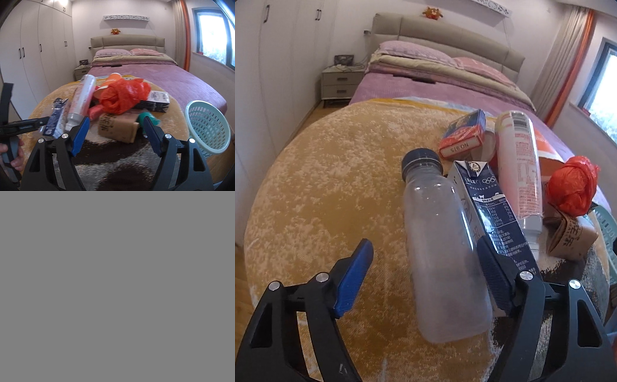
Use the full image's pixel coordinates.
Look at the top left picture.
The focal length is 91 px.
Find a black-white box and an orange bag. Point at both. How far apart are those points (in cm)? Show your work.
Black-white box: at (155, 99), depth ≈ 23.2 cm
Orange bag: at (123, 97), depth ≈ 19.0 cm
Gap in the image plane ≈ 9.3 cm
Depth gap = 23.2 - 19.0 = 4.2 cm
Straight-line distance = √(gap in the image plane² + depth gap²) = √(9.3² + 4.2²) = 10.2 cm
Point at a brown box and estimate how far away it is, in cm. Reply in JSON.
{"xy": [119, 126], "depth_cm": 17.3}
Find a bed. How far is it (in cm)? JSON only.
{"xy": [146, 70], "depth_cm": 121.0}
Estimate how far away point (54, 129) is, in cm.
14.7
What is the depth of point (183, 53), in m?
1.708
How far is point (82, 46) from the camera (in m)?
2.021
